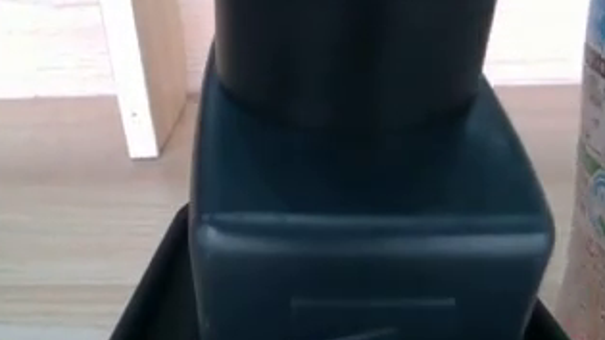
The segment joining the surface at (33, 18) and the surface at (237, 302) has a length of 444mm.
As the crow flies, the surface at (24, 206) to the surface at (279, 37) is 311mm.
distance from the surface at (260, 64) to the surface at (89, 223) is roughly 272mm
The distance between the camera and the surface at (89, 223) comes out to 318mm.
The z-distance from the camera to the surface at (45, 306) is 262mm.
